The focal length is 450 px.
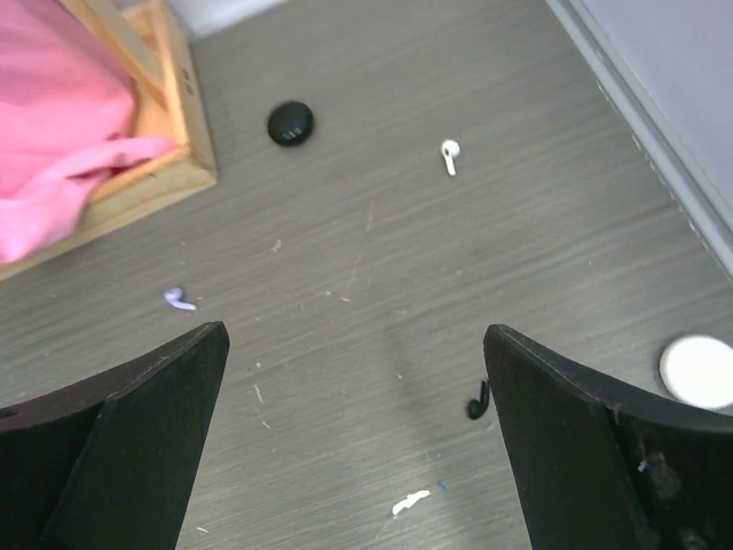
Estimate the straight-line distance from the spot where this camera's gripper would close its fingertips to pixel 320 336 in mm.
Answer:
243

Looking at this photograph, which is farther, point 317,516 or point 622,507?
point 317,516

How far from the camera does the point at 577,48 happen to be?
0.42 meters

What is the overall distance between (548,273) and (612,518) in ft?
1.02

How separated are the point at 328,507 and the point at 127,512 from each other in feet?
0.94

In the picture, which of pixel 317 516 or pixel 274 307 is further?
pixel 274 307

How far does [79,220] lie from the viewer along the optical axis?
0.45 metres

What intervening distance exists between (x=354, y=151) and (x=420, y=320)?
0.18 metres

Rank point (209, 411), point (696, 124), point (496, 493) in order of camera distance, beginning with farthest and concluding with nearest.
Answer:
point (696, 124)
point (496, 493)
point (209, 411)

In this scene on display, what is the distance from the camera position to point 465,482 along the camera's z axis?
32.9 cm

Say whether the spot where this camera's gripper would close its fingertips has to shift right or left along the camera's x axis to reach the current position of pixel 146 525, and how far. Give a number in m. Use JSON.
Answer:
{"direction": "left", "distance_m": 0.044}

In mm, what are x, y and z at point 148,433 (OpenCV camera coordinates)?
(-47, 34, 98)

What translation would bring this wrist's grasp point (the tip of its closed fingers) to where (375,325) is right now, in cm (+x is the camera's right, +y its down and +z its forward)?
(1.5, 2.1, 23.2)

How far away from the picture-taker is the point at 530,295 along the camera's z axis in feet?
1.18

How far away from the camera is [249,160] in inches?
18.28

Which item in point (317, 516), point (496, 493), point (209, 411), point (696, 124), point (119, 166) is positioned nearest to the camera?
point (209, 411)

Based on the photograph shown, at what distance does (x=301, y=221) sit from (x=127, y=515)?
13.94 inches

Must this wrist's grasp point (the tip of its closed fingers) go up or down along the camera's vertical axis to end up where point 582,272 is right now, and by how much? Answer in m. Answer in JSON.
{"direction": "up", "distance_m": 0.024}

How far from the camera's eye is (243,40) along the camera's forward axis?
1.712 ft

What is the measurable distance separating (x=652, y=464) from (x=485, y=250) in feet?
1.07

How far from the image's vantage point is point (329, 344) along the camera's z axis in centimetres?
38.5

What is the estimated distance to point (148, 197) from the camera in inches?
17.66

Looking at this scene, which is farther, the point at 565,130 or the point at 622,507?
the point at 565,130

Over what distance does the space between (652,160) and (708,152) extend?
4.0cm

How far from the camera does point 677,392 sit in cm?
31.0

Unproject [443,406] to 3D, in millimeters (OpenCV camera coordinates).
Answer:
(65, 98, 349)

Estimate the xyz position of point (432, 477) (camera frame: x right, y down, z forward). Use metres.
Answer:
(0.054, 0.147, 0.335)
